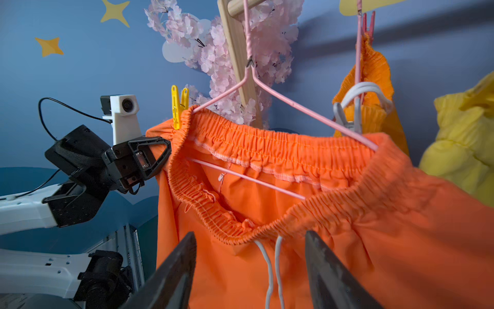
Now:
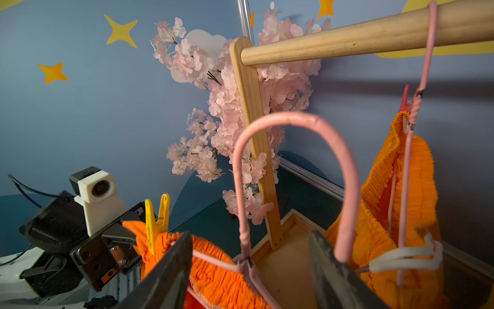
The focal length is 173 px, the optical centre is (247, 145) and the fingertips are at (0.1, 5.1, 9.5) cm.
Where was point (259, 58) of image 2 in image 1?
[242, 4]
